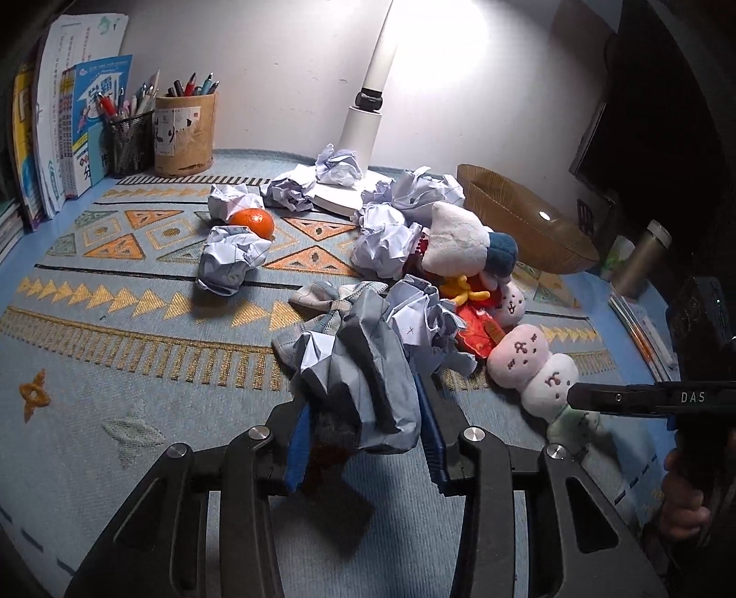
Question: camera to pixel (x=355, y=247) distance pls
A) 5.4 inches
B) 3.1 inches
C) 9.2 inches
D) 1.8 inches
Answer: C)

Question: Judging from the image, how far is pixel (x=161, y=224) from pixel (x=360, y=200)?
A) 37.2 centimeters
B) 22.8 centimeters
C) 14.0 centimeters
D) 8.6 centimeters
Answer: B)

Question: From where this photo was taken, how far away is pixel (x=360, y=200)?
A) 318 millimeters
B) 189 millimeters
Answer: A)

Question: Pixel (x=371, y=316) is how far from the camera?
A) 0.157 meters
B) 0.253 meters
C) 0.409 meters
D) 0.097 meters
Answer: D)

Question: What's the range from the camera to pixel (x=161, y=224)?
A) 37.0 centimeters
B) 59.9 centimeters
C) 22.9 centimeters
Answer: C)

